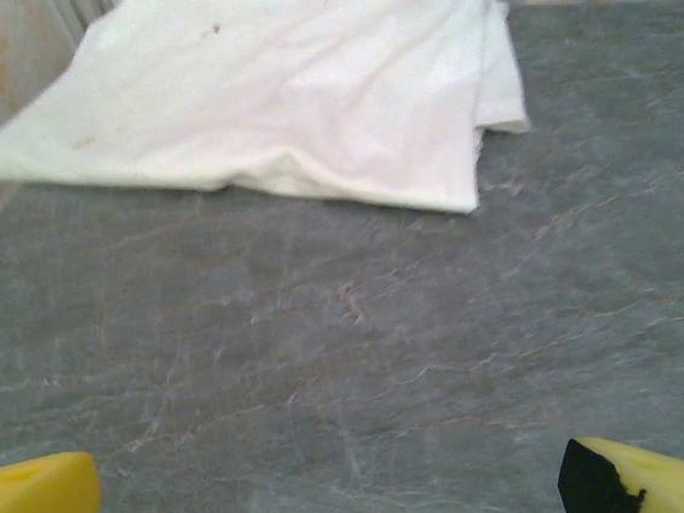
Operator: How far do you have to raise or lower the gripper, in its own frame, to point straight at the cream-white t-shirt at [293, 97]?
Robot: The cream-white t-shirt is 5.2cm up.
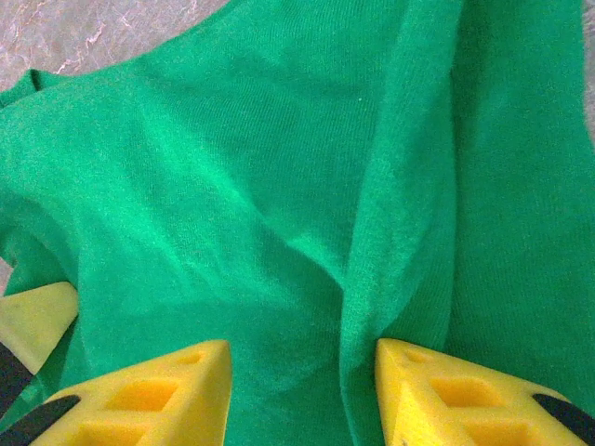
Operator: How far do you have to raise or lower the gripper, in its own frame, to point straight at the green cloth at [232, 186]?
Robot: The green cloth at [232, 186] is 3.4cm up.
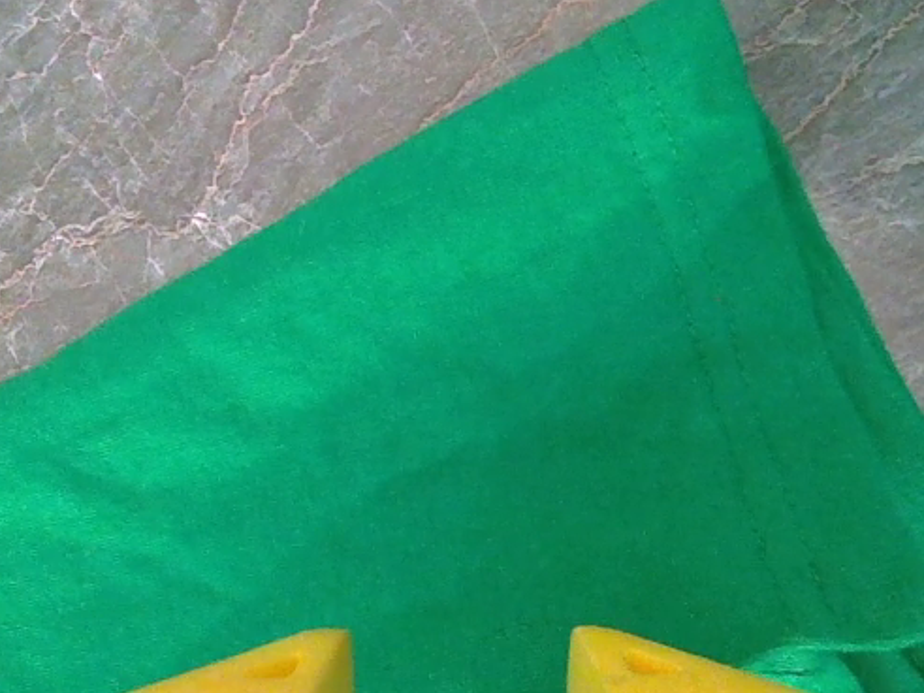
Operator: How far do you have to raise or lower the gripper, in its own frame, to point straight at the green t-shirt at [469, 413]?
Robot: The green t-shirt is 0.8cm up.
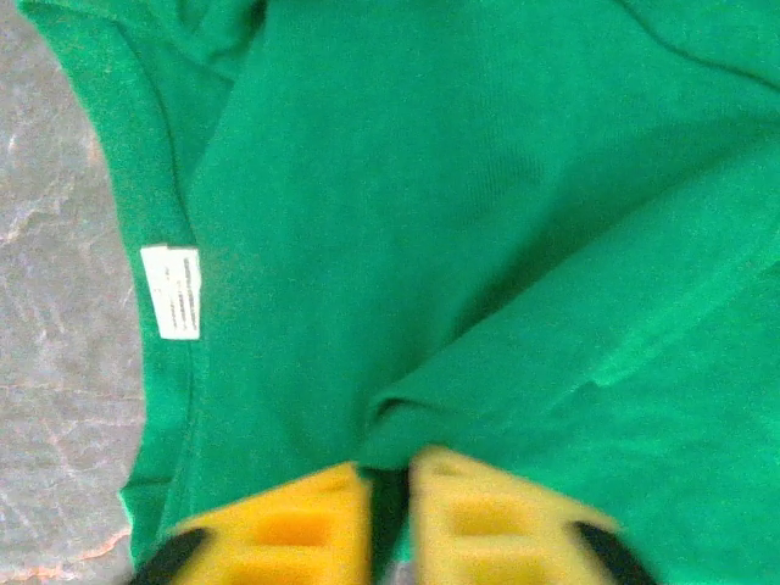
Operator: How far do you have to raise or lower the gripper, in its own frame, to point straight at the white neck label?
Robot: The white neck label is 0.4cm up.
